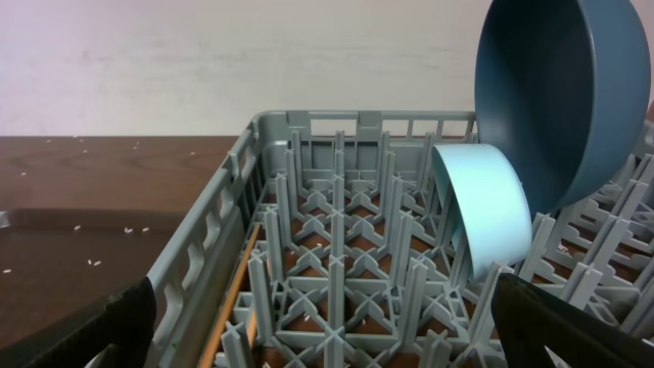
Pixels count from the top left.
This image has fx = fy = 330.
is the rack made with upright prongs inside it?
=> yes, lots of them
Give me the direct distance from the pale-blue bowl at pixel (x=485, y=214) to the surface at (x=389, y=118). Measure in cm.
=> 23.0 cm
How far back from the lens is the pale-blue bowl at pixel (x=485, y=214)? Measure in cm.
=> 22.5 cm
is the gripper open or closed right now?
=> it's open, with its fingers spread wide apart.
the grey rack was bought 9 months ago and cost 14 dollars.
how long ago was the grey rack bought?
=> the grey rack was bought 9 months ago.
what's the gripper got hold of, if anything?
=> nothing at all
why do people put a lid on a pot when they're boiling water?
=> a lid keeps the heat in so the water boils faster.
Depth check: is the surface at (x=195, y=193) in front of the large blue plate at pixel (x=567, y=92) from the camera's point of view? Answer yes or no.
=> no
